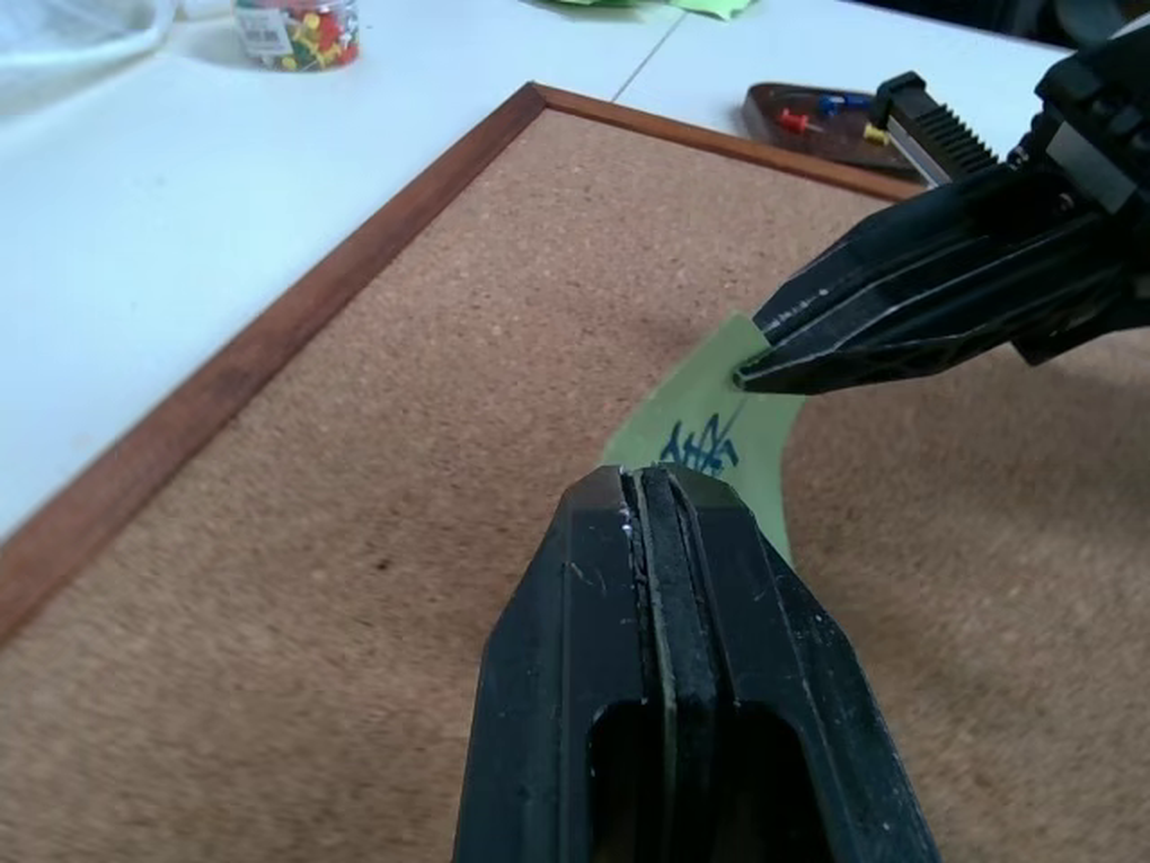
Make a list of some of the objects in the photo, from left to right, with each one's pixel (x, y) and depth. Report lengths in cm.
cork board: [275, 657], 13.6 cm
colorful pushpin: [800, 123], 34.3 cm
colorful pushpin: [829, 105], 36.4 cm
brown tray: [843, 142], 33.7 cm

